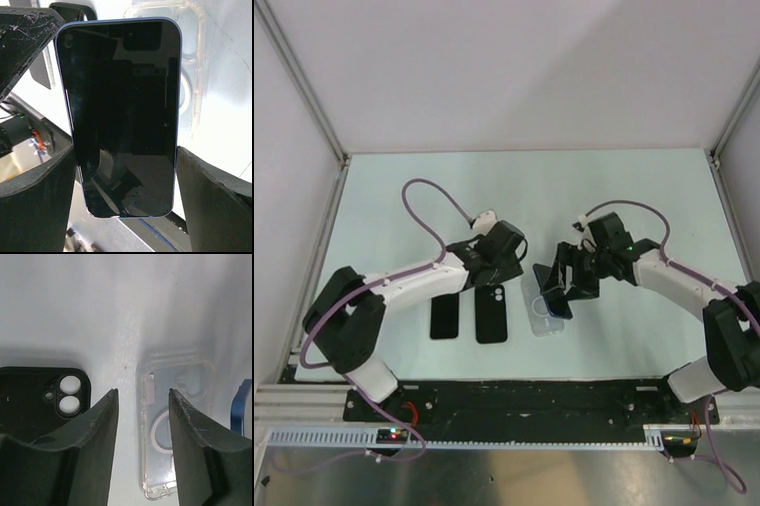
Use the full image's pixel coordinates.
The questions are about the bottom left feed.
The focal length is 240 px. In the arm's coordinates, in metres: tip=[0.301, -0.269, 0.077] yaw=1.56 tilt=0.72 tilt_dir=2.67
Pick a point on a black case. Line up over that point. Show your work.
Black case: pixel (34, 400)
Spot straight below the gripper: (114, 369)
Offset right in the picture ≈ -0.067 m
Offset up in the picture ≈ -0.018 m
Picture right, in the arm's axes = (cos(yaw), sin(yaw)) = (cos(1.56), sin(1.56)) = (0.011, 1.000)
Picture up, in the arm's axes = (-sin(yaw), cos(yaw)) = (-1.000, 0.011)
Move = offset right * picture right + offset up * picture up = -0.067 * (0.011, 1.000) + (-0.018) * (-1.000, 0.011) = (0.017, -0.067) m
New position = tip + move = (0.301, -0.269) + (0.017, -0.067) = (0.318, -0.336) m
Length of the move = sqrt(0.017^2 + (-0.067)^2) = 0.069 m
Lined up before moving (within 0.02 m)? 0.069 >= 0.02, so no
